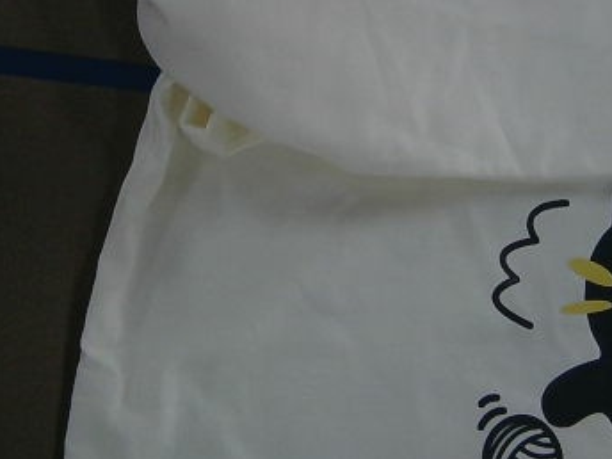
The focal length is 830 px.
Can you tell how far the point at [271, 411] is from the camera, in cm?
29.2 cm
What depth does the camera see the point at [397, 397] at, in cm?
30.1 cm
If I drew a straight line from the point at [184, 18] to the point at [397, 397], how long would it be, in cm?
15.6 cm
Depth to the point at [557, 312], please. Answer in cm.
31.2 cm
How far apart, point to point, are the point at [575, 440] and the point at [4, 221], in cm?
21.6 cm
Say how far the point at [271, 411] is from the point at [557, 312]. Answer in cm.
11.3 cm
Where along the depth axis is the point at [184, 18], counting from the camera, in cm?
29.3 cm
